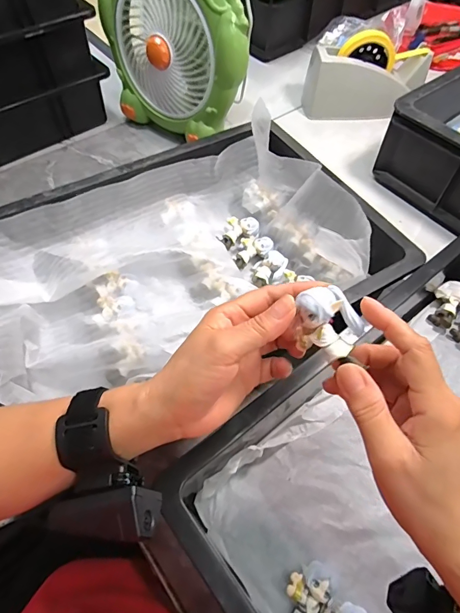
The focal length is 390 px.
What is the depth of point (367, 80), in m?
0.64
